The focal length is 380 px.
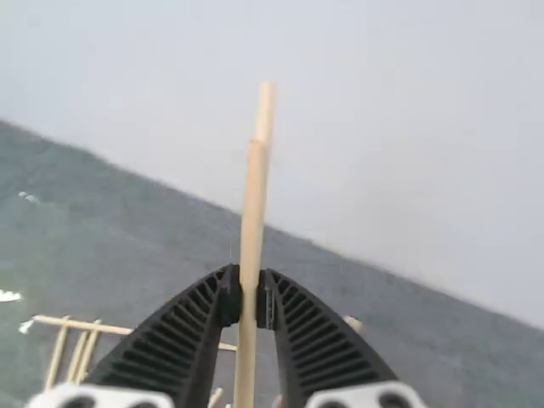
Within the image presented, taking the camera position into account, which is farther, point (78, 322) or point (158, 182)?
point (158, 182)

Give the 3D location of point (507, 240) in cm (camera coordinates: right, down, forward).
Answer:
(25.1, 4.0, 42.6)

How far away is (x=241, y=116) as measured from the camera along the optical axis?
1.352 ft

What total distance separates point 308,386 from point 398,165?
34.8cm

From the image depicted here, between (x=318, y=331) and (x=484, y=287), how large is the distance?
1.531 feet

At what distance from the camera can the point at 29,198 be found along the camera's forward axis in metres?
0.444

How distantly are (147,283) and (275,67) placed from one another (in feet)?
0.854

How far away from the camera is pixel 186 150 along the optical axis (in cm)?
46.6

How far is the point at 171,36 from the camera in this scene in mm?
375

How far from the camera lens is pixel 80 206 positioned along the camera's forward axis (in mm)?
455

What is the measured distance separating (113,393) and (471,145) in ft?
1.225

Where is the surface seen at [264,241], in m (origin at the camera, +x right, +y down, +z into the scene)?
(-0.020, 0.048, 0.486)

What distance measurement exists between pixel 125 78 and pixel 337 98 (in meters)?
0.234

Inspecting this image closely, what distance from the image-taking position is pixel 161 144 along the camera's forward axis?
47.1cm

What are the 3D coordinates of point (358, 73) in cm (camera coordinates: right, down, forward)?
(7.1, -11.9, 34.8)

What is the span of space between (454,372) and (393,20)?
0.372m

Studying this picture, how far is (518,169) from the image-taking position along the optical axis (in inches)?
14.48

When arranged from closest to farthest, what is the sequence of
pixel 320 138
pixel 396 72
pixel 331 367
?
pixel 331 367 → pixel 396 72 → pixel 320 138

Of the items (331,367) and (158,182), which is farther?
(158,182)

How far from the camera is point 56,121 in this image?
1.615 feet

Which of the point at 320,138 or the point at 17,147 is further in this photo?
the point at 17,147

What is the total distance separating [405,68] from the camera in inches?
13.17

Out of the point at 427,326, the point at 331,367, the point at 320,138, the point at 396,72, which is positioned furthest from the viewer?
the point at 427,326
